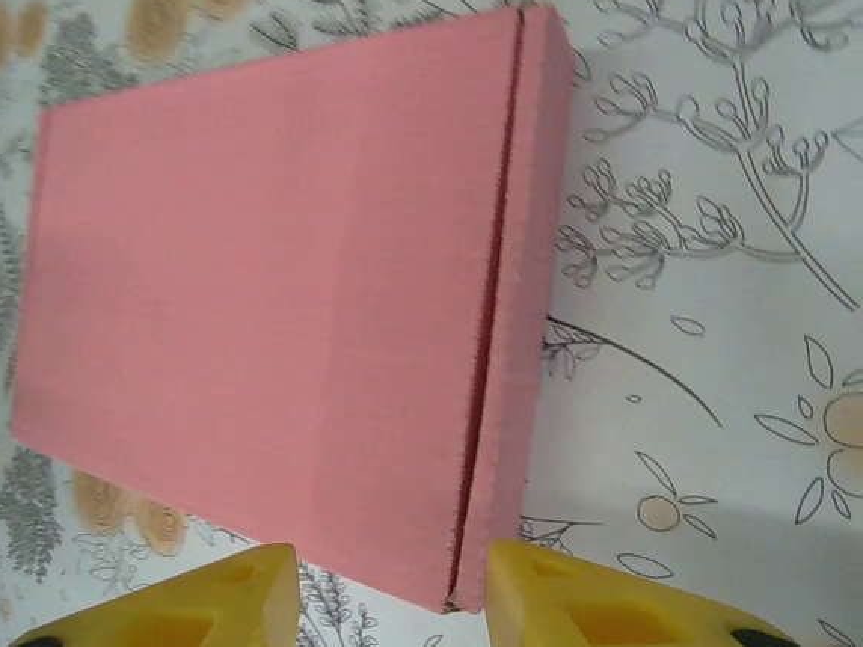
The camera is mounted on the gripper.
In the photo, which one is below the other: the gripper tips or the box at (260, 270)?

The gripper tips.

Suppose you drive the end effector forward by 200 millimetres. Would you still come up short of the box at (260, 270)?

No.

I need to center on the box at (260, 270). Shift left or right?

Left.

